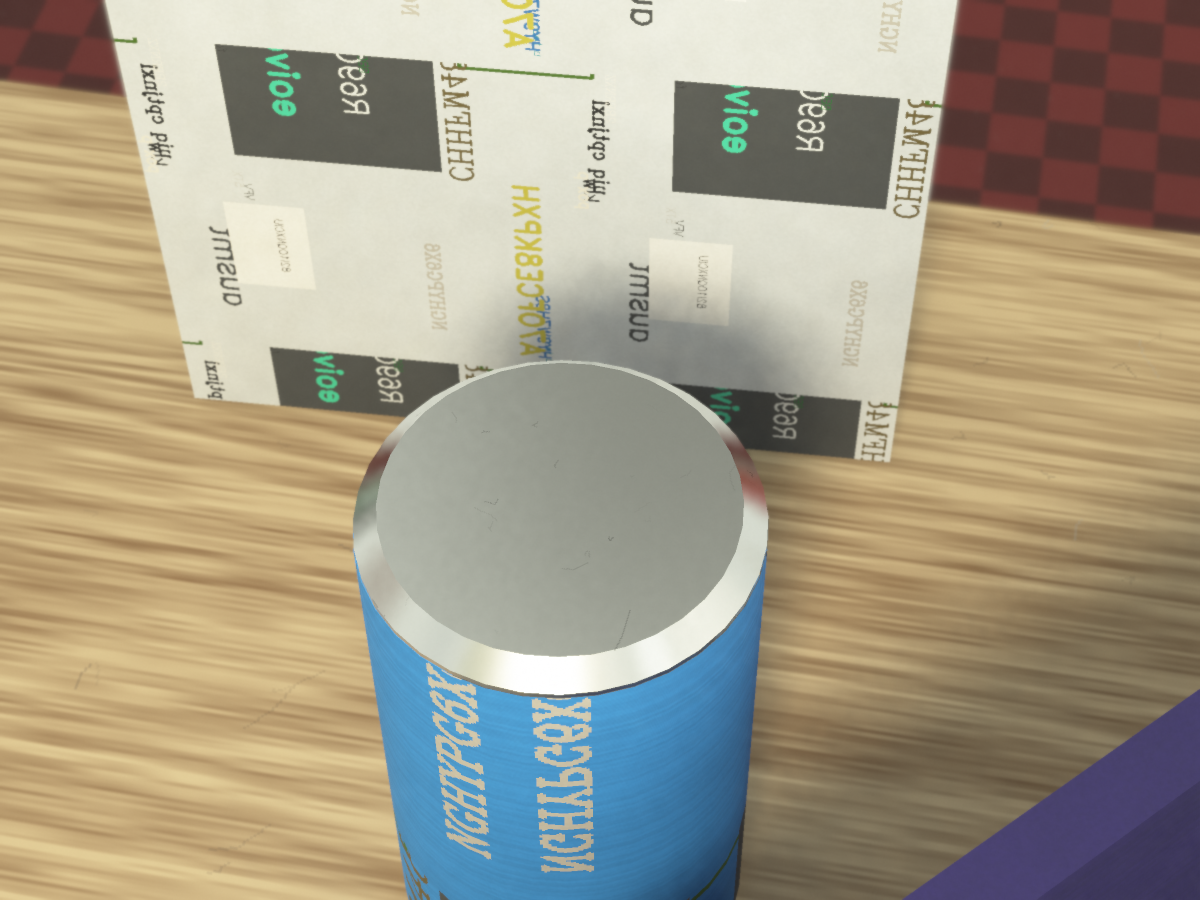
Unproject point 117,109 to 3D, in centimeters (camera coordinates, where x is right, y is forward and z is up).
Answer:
(-12.5, 60.0, 8.8)

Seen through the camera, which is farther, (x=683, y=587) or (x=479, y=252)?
(x=479, y=252)

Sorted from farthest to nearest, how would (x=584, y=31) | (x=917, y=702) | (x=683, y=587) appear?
(x=917, y=702), (x=584, y=31), (x=683, y=587)

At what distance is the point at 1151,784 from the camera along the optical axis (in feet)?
1.105

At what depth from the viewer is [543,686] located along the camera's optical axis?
1.141 ft

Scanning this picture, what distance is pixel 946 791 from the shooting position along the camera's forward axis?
47.3 cm

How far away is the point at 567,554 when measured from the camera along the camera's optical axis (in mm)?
359

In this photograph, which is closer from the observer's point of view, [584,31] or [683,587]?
[683,587]

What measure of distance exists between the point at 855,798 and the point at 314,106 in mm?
177

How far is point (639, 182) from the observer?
465 millimetres

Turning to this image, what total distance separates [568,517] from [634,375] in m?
0.031

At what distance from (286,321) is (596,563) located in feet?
0.577

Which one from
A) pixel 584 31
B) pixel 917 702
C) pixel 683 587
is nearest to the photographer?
pixel 683 587

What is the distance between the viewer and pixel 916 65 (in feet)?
1.419

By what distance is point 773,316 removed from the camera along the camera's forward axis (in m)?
0.492

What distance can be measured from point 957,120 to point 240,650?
1.265 m

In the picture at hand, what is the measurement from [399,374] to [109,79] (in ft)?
4.139

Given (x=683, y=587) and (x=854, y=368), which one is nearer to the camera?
(x=683, y=587)

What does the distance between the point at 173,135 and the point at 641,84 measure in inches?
3.88

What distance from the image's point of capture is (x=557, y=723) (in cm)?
35.4

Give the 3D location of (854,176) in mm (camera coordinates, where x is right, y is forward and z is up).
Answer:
(50, 457, 54)

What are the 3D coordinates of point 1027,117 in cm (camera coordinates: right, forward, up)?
(31.0, 168.4, 24.1)

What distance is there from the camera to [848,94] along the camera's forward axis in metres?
0.440
